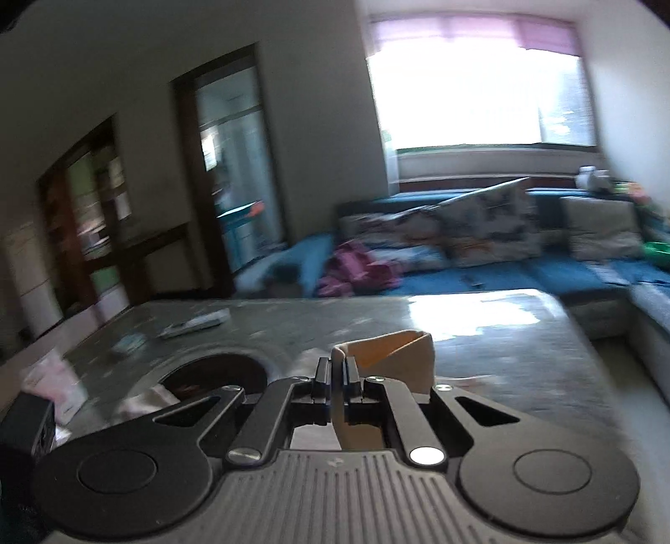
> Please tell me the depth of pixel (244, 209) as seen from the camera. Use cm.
342.2 cm
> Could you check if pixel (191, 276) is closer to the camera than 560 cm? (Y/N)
Y
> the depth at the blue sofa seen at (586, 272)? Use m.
1.269 m
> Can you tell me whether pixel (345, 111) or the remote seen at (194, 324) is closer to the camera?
The remote seen at (194, 324)
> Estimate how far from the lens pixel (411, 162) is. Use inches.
95.0 in
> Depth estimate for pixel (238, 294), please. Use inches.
104.8 in
